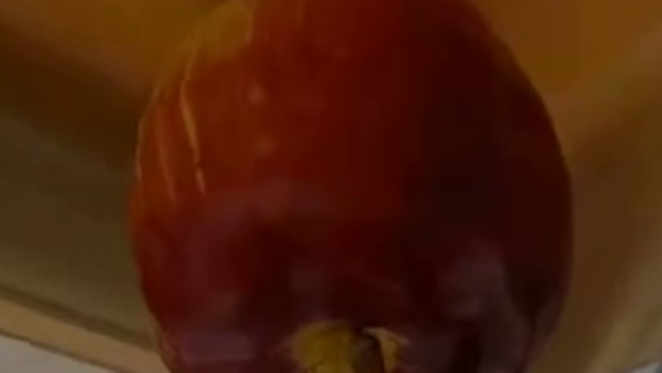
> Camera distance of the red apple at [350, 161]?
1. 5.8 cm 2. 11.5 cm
2.
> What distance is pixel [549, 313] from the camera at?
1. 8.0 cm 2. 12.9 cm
2.
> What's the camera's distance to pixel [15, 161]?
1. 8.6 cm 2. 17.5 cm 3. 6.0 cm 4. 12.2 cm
2.
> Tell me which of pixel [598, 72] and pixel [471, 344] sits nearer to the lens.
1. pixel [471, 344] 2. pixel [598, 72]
1.
